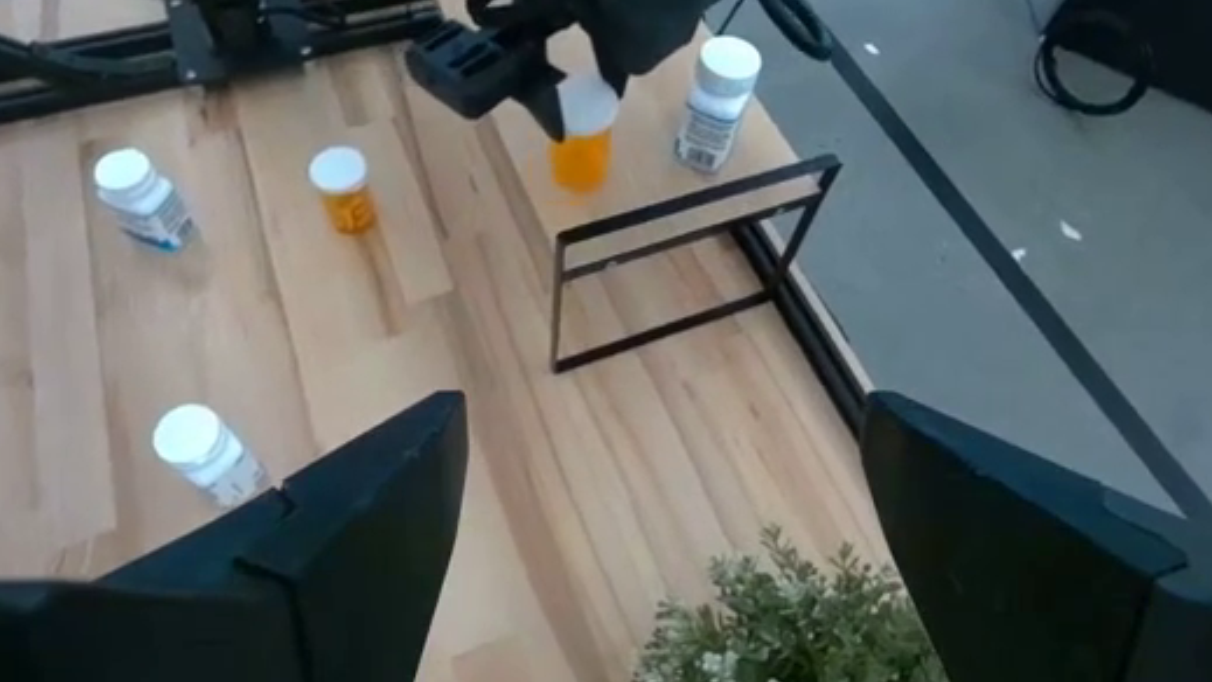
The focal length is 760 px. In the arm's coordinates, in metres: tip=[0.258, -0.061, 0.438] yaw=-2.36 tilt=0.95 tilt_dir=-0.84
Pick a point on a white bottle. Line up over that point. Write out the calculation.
White bottle: at (722, 106)
Where the gripper would land: below the image
Gap right in the image ≈ 0.082 m
Gap up in the image ≈ 0.320 m
Image right, in the arm's axes = (cos(yaw), sin(yaw)) = (cos(-2.36), sin(-2.36)) = (-0.710, -0.704)
Image up, in the arm's axes = (-sin(yaw), cos(yaw)) = (0.704, -0.710)
Move = gap right × image right + gap up × image up = 0.082 × (-0.710, -0.704) + 0.320 × (0.704, -0.710) = (0.167, -0.285) m
Goal = tip + move = (0.258, -0.061) + (0.167, -0.285) = (0.425, -0.346) m
Length of the move = √(0.167² + (-0.285)²) = 0.330 m
Lined up before the move (within 0.02 m)? 0.330 ≥ 0.02, so no
